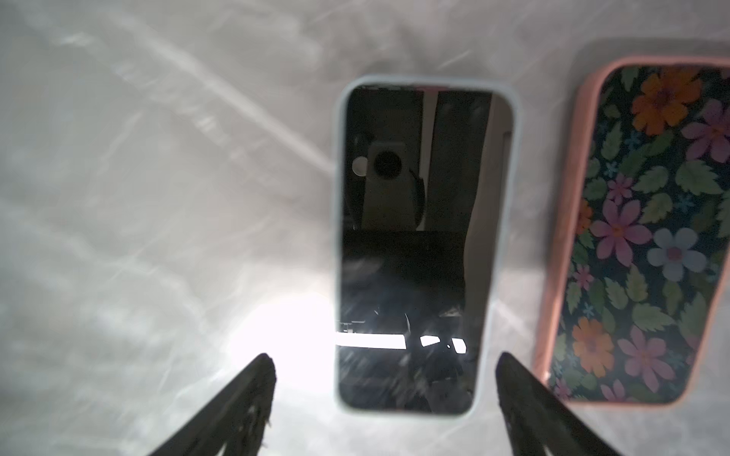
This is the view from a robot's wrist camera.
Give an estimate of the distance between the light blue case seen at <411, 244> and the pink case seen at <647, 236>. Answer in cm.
The light blue case seen at <411, 244> and the pink case seen at <647, 236> sit about 10.6 cm from each other.
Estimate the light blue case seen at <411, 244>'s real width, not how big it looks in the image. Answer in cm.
The light blue case seen at <411, 244> is roughly 7.7 cm across.
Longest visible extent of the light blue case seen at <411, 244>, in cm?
Based on the photo, the length of the light blue case seen at <411, 244> is estimated at 16.2 cm.
